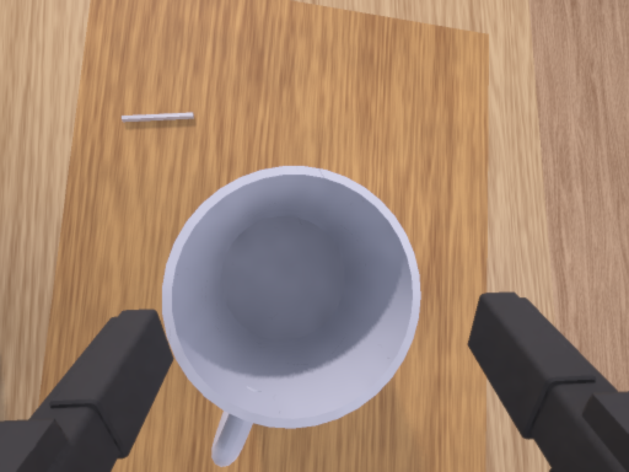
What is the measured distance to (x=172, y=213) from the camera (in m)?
0.205

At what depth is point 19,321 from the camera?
0.188 meters

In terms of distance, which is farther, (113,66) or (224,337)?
(113,66)

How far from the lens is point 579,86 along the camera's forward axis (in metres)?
1.063

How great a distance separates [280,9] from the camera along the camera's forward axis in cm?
22.7

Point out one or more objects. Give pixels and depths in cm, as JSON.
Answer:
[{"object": "mug", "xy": [289, 300], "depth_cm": 20.7}]

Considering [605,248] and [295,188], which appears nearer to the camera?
[295,188]

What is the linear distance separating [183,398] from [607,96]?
151.9 centimetres

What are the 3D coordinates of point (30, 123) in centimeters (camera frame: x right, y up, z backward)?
(-18.0, 7.1, -19.7)

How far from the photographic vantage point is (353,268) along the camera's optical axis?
191mm

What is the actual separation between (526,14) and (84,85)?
34.0 cm

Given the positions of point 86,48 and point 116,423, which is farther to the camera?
point 86,48

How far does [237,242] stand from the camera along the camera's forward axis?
205 millimetres

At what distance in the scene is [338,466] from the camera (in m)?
0.207

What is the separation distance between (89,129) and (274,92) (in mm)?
123

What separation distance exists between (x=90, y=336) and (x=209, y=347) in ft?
0.389

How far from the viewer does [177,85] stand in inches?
8.35

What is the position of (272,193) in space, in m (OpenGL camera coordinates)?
(-0.018, 0.018, -0.135)
